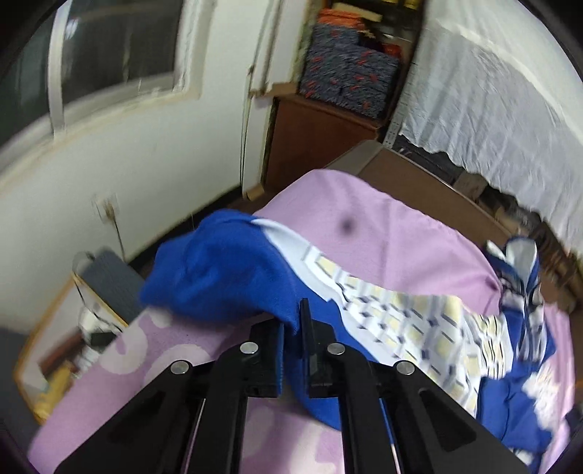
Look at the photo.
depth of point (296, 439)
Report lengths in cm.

10.7 centimetres

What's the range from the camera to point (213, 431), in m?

0.040 metres

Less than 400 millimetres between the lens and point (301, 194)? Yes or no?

Yes

